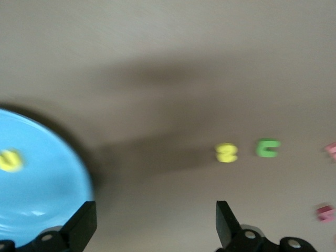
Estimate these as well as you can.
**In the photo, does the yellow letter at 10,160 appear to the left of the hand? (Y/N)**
Y

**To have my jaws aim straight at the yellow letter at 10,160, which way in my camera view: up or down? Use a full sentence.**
Judging by the wrist camera, the tool tip reaches alignment with the yellow letter at 10,160 by moving up.

